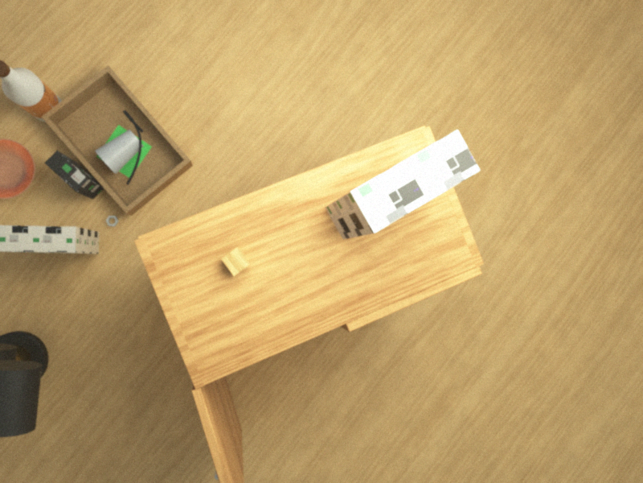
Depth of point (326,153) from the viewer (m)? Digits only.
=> 1.55
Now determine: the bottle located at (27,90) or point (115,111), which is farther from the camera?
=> point (115,111)
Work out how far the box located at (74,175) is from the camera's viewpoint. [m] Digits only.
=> 1.30
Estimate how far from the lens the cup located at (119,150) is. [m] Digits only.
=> 1.40
